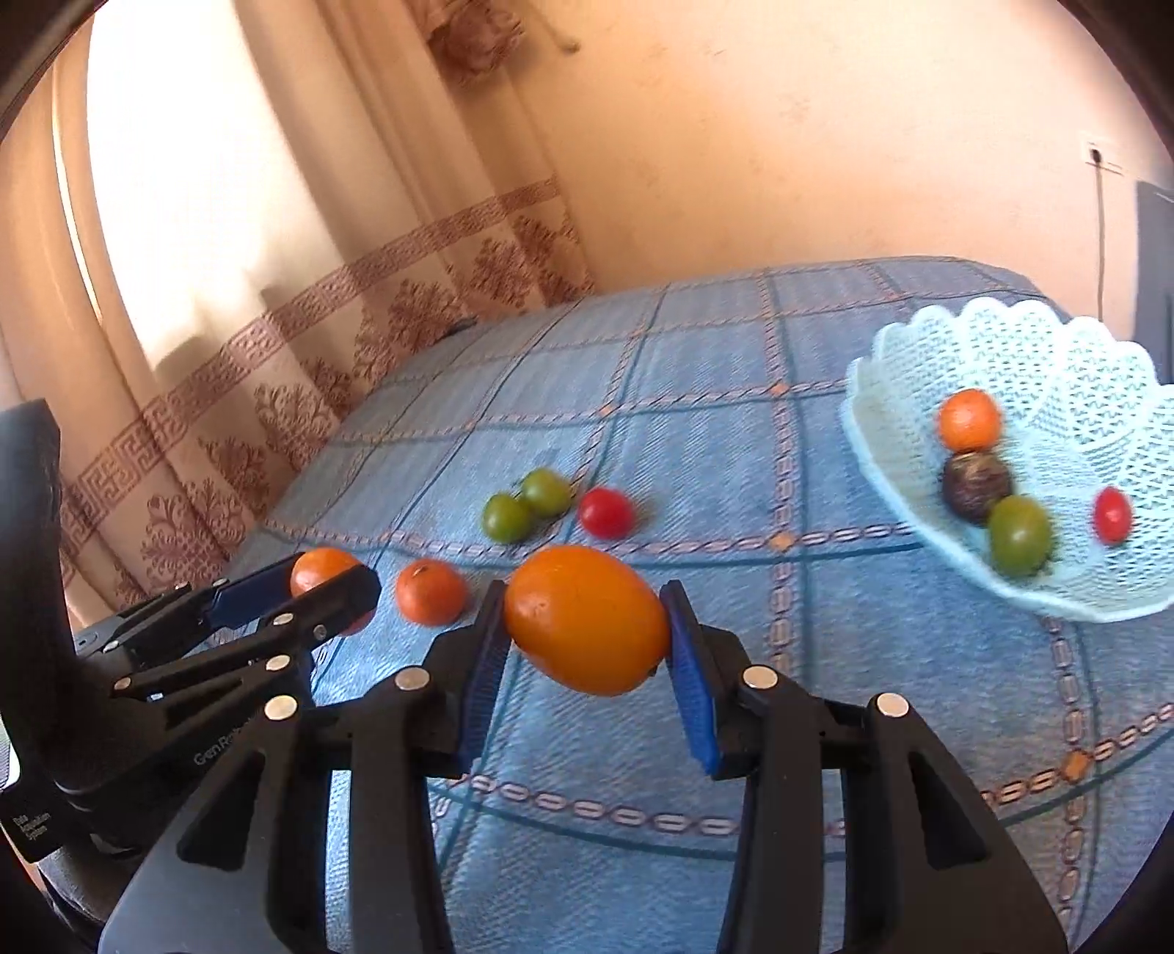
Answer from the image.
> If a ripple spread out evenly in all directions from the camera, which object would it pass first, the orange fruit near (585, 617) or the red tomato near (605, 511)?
The orange fruit
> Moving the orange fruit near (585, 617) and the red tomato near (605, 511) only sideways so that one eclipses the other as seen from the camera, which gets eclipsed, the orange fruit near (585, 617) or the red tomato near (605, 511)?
The red tomato
